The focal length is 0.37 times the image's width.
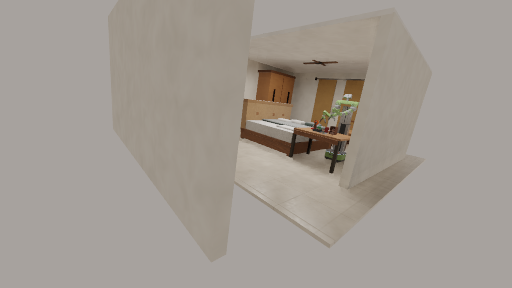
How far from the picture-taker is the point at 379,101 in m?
3.320

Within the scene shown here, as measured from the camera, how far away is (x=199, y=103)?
1.553 m

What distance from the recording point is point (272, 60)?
7257mm

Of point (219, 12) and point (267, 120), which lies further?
point (267, 120)

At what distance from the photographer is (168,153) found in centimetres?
216.9

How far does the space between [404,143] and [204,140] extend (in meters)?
6.646

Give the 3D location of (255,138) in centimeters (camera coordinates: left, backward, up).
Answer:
(1.5, -578.7, 16.5)

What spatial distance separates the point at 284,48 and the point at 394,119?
3311 mm

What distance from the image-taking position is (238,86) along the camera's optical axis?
51.92 inches

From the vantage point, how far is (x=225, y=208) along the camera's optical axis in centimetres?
153.8

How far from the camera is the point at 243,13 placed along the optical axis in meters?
1.202

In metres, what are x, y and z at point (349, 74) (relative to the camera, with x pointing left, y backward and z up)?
(-3.717, -7.652, 2.763)

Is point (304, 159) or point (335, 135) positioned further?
point (304, 159)

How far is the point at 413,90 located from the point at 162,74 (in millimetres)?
5736

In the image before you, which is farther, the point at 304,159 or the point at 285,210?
the point at 304,159

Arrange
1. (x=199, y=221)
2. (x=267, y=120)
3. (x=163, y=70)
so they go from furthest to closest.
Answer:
(x=267, y=120) > (x=163, y=70) > (x=199, y=221)

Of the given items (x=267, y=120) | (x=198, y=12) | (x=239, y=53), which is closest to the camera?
(x=239, y=53)

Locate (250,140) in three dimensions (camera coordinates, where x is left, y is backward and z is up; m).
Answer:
(0.170, -5.960, 0.108)

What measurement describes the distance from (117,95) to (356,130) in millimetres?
5101

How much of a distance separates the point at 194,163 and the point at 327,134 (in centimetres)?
346.2

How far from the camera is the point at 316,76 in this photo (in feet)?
28.511

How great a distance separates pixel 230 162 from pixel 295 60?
6.296 m

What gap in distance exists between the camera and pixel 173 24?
6.001ft
